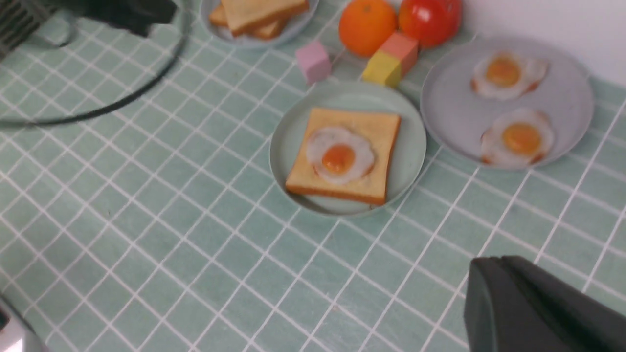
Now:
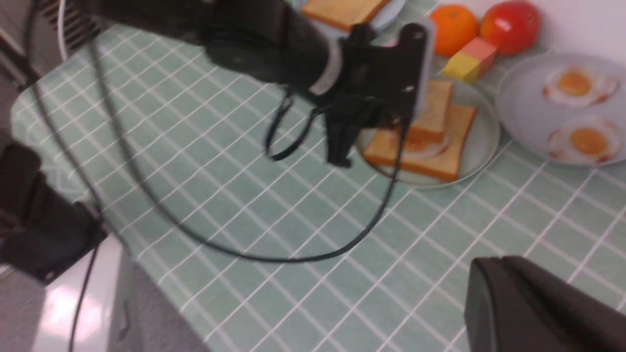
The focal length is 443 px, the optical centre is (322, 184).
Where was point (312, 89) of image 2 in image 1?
moved
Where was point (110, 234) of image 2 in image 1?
[12, 318]
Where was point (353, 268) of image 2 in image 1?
[284, 322]
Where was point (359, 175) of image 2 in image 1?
[283, 210]
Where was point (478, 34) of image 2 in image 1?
[396, 27]
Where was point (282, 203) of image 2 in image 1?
[202, 253]
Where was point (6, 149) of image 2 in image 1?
moved
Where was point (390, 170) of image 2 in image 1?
[315, 200]
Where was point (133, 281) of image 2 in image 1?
out of view
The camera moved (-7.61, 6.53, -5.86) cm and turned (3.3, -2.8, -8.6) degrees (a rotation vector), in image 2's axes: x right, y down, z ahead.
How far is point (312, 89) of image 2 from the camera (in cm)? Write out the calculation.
In image 1: it moved, so can't triangulate
Estimated depth: about 36.6 cm
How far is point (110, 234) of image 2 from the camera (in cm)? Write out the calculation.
In image 1: (12, 318)
Lens distortion: small
Without the rotation = (12, 318) rotated by (-3.3, 2.8, 8.6) degrees = (21, 295)
Disparity in x = 21 - 110 = -89 px
Pixels from centre = 21 - 322 = -301 px
Depth = (focal length * move right - pixels from centre * move ahead) / disparity = (443 * (-7.61) - (-301) * (-5.86)) / (-89) = (-3371.23 - 1763.86) / (-89) = -5135.09 / (-89) = 57.7 cm
